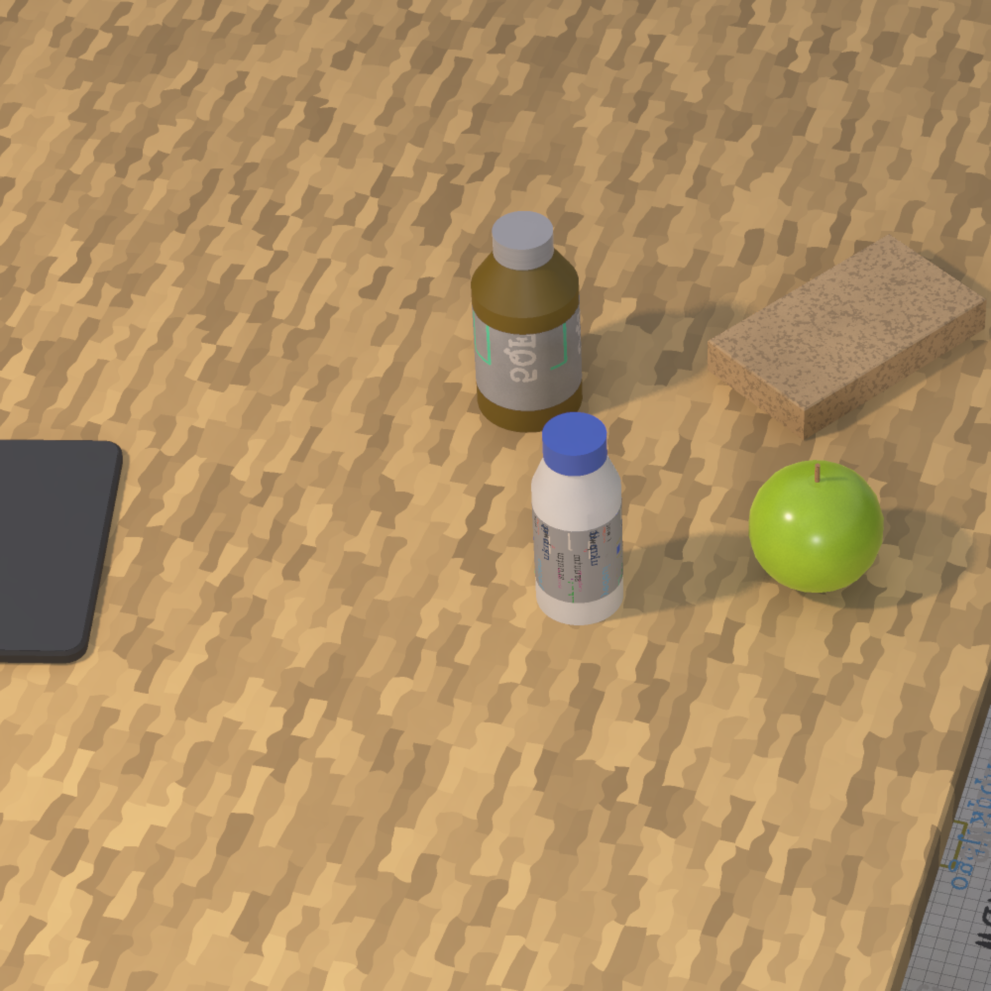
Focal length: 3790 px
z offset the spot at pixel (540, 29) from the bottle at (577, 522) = 40 cm.
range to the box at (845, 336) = 192 cm.
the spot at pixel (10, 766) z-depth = 176 cm.
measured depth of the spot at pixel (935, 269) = 196 cm.
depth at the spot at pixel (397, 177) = 207 cm.
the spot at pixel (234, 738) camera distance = 176 cm.
